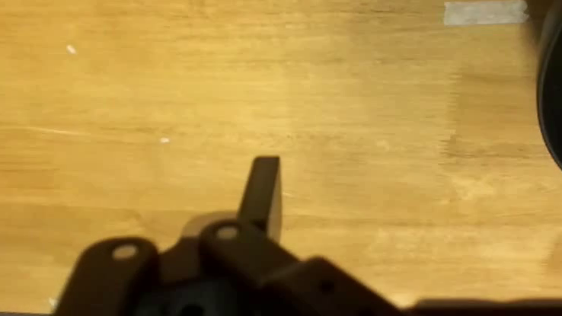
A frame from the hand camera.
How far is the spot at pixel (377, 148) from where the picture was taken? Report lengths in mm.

339 millimeters

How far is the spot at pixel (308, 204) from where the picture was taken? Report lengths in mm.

383 millimeters

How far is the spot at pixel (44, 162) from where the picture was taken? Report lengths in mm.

394 millimeters

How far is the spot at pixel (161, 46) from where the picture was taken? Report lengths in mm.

313 millimeters

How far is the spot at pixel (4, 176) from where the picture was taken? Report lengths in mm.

410 millimeters

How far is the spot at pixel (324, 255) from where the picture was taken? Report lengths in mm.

419 millimeters

